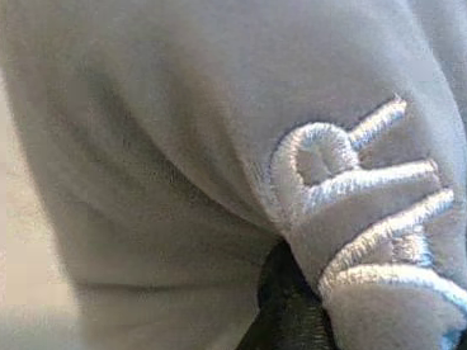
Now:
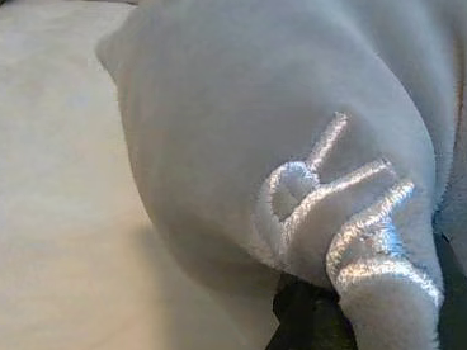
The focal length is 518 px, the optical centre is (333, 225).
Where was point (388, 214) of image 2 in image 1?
moved
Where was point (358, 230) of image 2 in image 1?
moved
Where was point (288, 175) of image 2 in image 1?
moved
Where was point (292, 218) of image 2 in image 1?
moved
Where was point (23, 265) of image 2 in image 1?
out of view
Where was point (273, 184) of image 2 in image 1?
moved
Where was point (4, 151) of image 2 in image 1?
out of view
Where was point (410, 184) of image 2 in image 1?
moved
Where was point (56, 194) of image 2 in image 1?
out of view
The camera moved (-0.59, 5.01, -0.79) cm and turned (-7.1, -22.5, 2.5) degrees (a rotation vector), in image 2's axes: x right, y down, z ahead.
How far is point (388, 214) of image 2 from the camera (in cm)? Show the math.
In image 1: it moved, so can't triangulate
Estimated depth ≈ 6.7 cm
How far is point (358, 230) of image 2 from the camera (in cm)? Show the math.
In image 1: it moved, so can't triangulate
Estimated depth ≈ 6.5 cm
